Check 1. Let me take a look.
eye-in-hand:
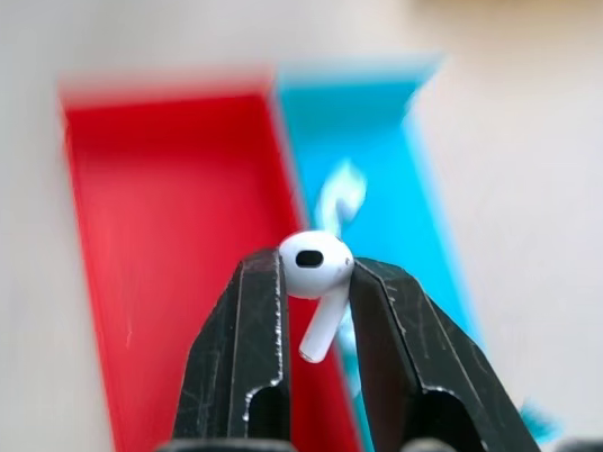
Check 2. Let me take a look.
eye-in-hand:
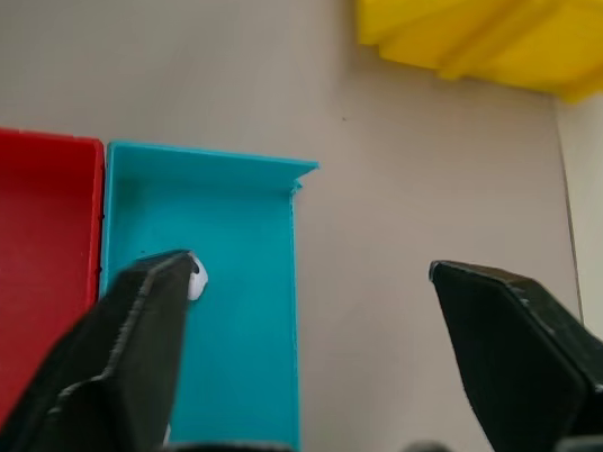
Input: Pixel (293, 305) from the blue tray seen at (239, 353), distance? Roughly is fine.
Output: A straight line from pixel (293, 305) to the blue tray seen at (239, 353) would be 1in long.
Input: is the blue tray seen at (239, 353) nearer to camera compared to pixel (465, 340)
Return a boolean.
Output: false
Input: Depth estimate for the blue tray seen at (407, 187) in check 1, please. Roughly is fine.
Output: The blue tray seen at (407, 187) in check 1 lies at roughly 8in from the camera.
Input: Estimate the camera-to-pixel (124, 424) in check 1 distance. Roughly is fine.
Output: The distance from the camera to pixel (124, 424) in check 1 is 6in.
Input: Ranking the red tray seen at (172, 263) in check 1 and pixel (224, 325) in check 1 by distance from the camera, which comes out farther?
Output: In terms of distance to the camera, between the red tray seen at (172, 263) in check 1 and pixel (224, 325) in check 1 the larger belongs to the red tray seen at (172, 263) in check 1.
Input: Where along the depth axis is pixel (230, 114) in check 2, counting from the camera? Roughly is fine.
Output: Pixel (230, 114) in check 2 is at a depth of 7in.
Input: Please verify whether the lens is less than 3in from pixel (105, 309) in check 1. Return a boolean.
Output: false
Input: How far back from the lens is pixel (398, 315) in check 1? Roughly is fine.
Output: Pixel (398, 315) in check 1 appears at a camera distance of 3in.
